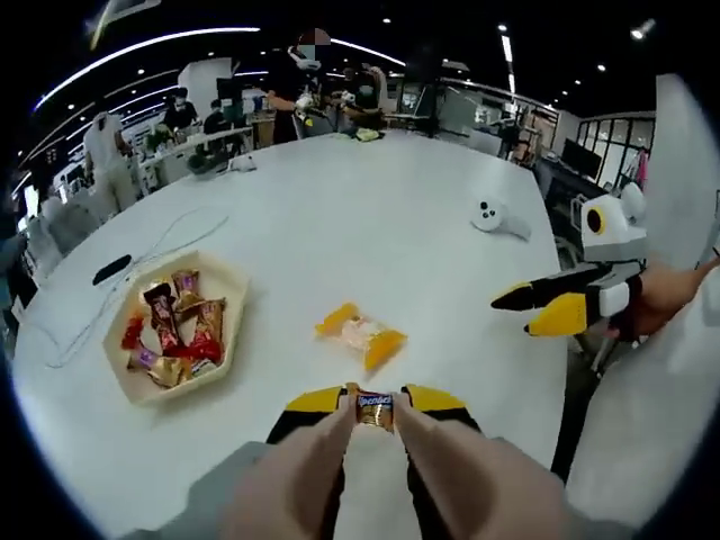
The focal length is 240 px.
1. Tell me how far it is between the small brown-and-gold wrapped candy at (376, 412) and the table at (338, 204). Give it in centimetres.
39.6cm
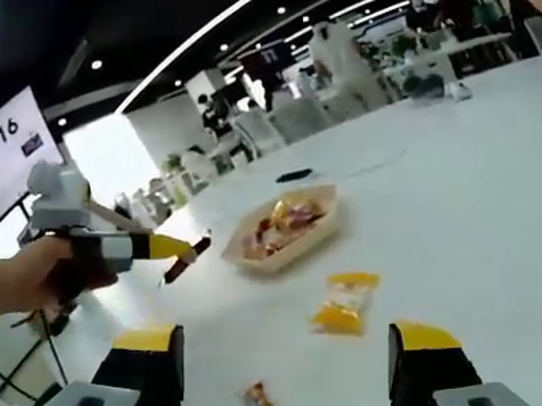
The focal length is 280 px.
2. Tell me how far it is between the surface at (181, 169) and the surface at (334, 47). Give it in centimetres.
287.6cm
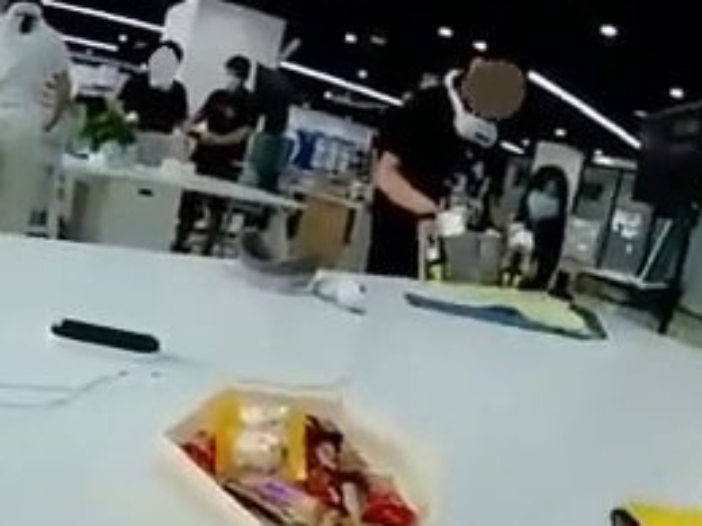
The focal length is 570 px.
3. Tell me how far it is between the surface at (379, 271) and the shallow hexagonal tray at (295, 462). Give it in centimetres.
137.5cm
